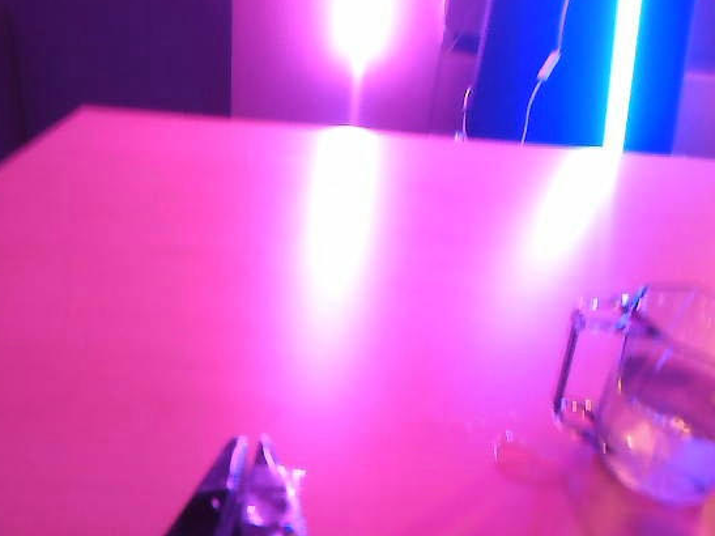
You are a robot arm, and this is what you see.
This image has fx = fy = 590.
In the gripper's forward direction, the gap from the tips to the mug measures 15.9cm.
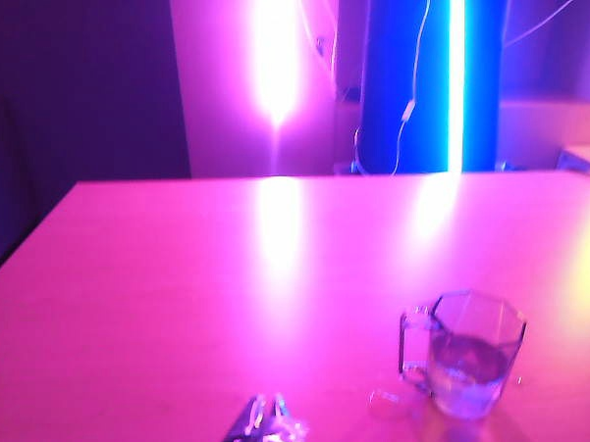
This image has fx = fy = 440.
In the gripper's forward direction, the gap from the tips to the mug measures 28.0cm.
